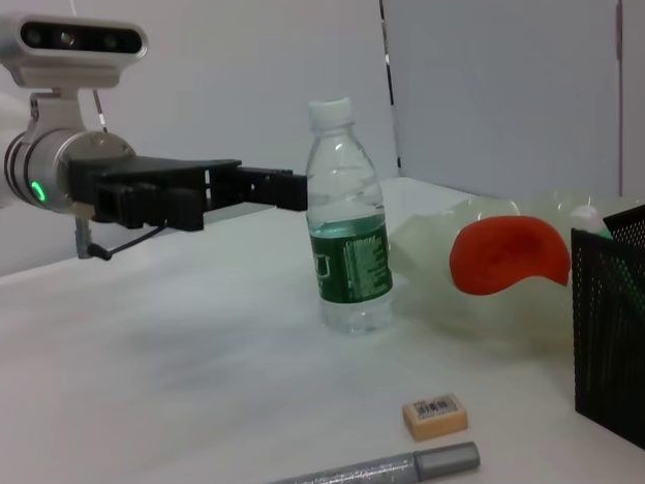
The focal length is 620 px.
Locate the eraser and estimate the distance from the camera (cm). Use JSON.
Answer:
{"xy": [435, 415], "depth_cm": 35.5}

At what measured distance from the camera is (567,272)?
1.522 feet

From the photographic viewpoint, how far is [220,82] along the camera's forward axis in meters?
0.845

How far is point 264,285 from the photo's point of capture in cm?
61.9

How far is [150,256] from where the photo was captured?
766 mm

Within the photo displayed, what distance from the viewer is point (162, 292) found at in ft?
2.111

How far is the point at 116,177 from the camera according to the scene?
0.339m

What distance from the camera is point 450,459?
321 millimetres

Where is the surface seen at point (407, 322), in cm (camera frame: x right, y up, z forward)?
(6.8, -6.4, 49.9)

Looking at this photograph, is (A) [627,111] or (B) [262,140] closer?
(A) [627,111]

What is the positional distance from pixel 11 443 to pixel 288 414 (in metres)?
0.185

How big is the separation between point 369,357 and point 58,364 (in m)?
0.259

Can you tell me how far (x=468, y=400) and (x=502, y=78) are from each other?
1.467ft

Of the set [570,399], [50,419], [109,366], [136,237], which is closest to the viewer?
[570,399]

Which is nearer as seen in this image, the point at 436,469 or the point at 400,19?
the point at 436,469

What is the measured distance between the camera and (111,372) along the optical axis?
492 millimetres

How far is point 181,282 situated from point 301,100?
354mm

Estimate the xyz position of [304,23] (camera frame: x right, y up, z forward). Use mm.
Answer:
(-25, 299, 863)

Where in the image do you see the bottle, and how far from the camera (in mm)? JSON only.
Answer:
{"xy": [350, 238], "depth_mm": 458}
